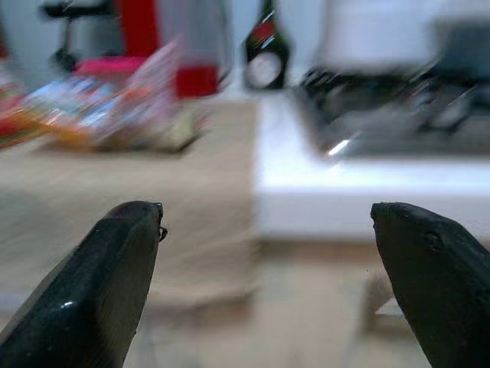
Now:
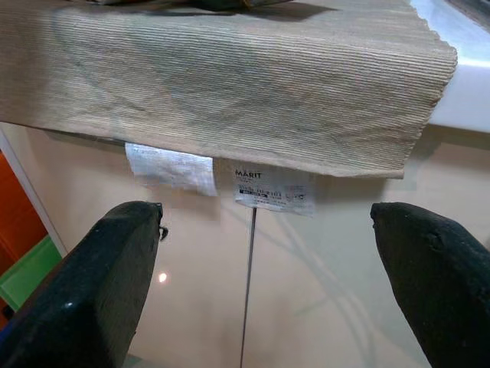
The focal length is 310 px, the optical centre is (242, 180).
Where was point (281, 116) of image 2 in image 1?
hidden
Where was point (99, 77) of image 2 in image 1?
out of view
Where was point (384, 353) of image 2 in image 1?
out of view
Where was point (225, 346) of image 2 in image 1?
out of view
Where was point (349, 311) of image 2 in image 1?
out of view
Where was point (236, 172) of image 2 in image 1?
hidden
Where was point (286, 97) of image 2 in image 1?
hidden
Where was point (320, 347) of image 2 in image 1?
out of view
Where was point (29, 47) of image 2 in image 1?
out of view
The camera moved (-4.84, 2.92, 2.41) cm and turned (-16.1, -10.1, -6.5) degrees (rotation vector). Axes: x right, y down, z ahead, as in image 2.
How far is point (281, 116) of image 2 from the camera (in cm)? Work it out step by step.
Same point in image 1: hidden, so can't triangulate
Estimated depth ≈ 18.8 cm
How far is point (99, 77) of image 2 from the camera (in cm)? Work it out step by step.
Same point in image 1: out of view, so can't triangulate
Estimated depth ≈ 21.2 cm
